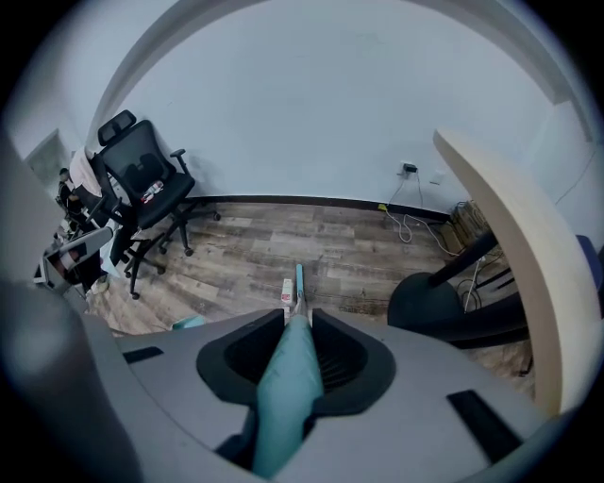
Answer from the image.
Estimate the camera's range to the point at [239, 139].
Roughly 30.4 inches from the viewpoint.
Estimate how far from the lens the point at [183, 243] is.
Looks like 37.1 inches.
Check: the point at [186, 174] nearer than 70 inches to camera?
Yes
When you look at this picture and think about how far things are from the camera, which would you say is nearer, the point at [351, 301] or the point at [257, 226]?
The point at [351, 301] sits closer.
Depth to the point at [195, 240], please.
Approximately 42.1 inches.
